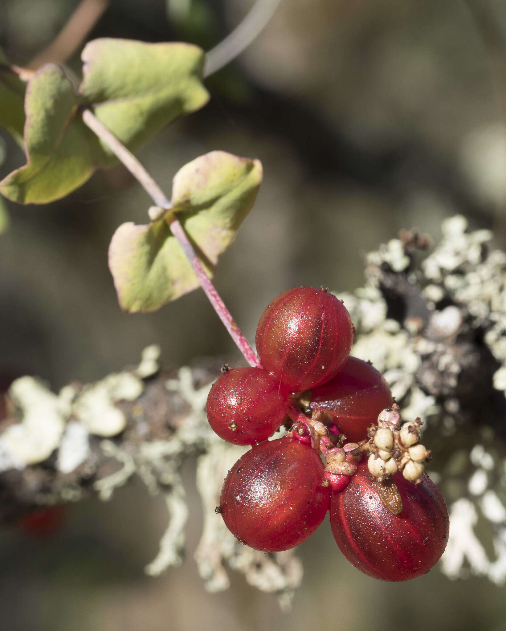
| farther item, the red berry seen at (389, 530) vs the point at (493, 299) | point at (493, 299) |
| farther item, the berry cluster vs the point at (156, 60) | point at (156, 60) |
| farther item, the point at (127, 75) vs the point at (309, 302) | point at (127, 75) |
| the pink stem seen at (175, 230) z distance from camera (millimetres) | 66 |
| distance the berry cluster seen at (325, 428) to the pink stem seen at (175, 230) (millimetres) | 24 |
